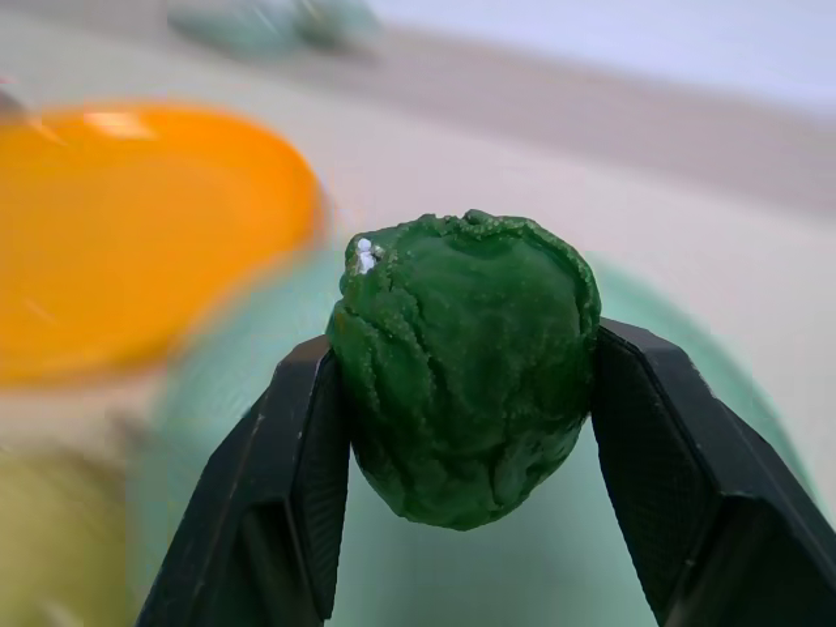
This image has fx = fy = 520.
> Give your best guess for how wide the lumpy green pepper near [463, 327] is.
4.2 cm.
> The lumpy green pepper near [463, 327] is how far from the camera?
7.5 cm.
